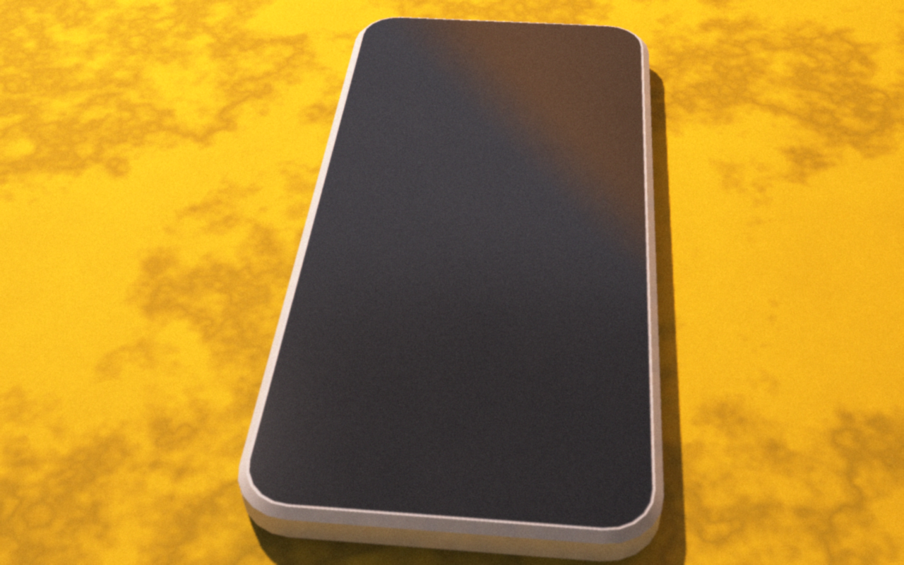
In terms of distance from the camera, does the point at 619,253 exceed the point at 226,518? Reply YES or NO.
YES
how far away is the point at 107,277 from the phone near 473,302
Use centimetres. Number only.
7.4
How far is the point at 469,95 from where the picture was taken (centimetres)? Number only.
25.9
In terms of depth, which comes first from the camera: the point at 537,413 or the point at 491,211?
point at 537,413
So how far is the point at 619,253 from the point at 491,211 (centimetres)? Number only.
2.7
